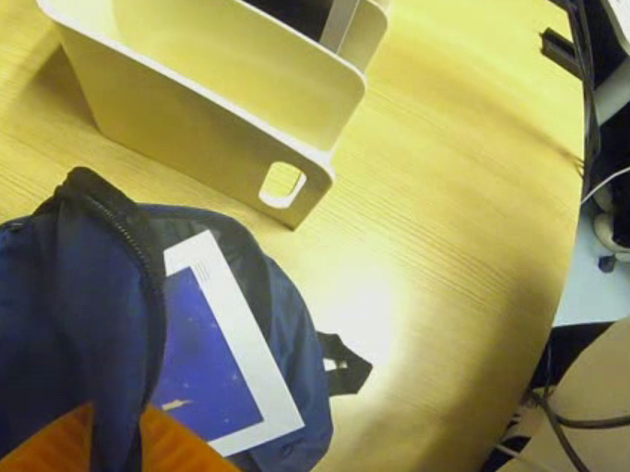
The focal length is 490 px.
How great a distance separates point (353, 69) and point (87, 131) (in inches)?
10.36

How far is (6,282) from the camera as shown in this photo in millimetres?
283

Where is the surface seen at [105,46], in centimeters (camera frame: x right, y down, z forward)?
(-12.1, -13.5, 25.3)

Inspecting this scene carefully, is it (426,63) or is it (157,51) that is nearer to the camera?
(157,51)

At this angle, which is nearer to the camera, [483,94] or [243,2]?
[243,2]

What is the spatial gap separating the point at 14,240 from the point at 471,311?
42.2 cm

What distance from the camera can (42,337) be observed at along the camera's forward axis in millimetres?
277

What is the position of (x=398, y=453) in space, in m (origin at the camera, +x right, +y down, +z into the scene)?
(0.099, 0.220, 0.404)

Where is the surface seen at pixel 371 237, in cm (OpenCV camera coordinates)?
(5.4, 0.2, 45.1)

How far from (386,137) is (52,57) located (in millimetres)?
370

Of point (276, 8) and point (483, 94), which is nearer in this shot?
point (276, 8)

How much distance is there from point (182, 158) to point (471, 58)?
16.55 inches

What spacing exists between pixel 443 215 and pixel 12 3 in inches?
22.19

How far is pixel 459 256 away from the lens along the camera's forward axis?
1.551 feet

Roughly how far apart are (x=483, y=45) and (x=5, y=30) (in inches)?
24.30

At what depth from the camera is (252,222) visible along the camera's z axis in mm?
423

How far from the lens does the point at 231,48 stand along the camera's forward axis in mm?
362

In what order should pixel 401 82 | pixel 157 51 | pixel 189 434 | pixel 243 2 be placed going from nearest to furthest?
pixel 189 434 < pixel 243 2 < pixel 157 51 < pixel 401 82

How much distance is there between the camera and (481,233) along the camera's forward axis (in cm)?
49.0

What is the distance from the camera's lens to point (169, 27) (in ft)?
1.181

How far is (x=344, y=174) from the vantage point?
46.2cm

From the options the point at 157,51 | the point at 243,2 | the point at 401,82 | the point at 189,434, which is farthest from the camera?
the point at 401,82

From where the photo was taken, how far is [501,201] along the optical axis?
51.0 cm
